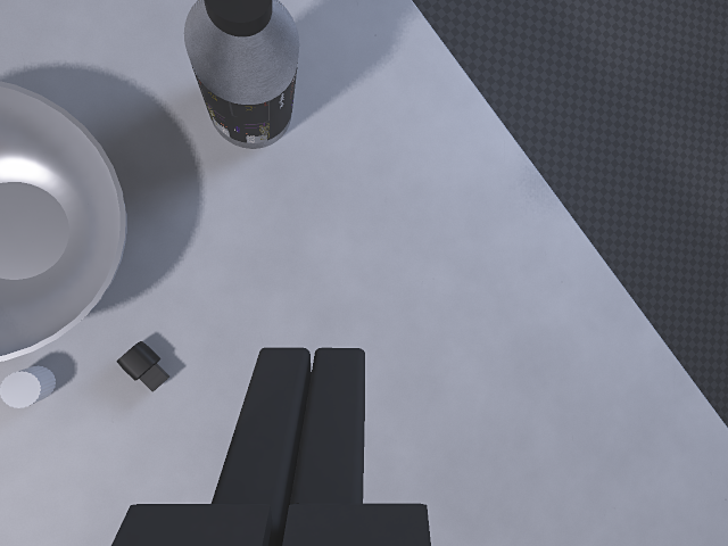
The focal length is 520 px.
how far away is pixel (698, 395) from the camera in this shot
Report lengths in millimetres. Answer: 435 millimetres
Tell me how far into the scene the bottle near (245, 66) sits, measured from the camera. Report lengths in millimetres. Answer: 256 millimetres
Could you work out the distance between the plug near (143, 365) and pixel (698, 395)? Report lengths in millimetres. Answer: 445 millimetres
Guess how far pixel (575, 486) is from the lens. Report lengths in millimetres. Answer: 412 millimetres
Tell me the distance from the camera to the cap near (27, 387). Report lengths in millimetres. Answer: 325 millimetres
